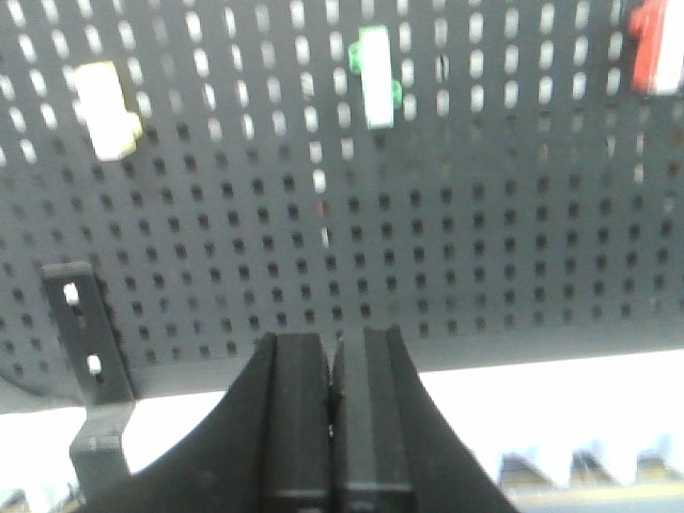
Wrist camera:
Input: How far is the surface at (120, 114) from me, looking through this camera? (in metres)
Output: ~0.256m
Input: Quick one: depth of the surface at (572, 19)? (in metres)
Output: ~0.245m
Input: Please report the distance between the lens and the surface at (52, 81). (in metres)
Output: ~0.258m
